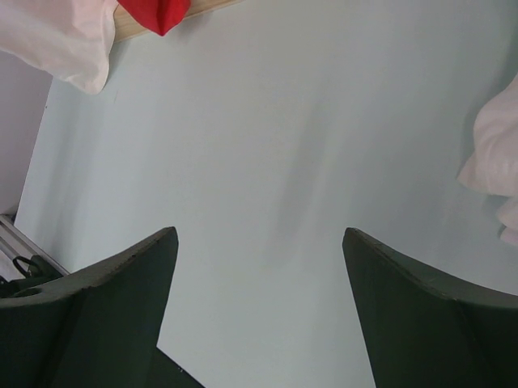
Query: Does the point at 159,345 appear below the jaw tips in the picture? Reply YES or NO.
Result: YES
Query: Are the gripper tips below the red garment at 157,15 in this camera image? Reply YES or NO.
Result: YES
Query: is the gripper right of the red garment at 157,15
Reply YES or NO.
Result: YES
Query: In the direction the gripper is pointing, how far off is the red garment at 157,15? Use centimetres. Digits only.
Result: 34.5
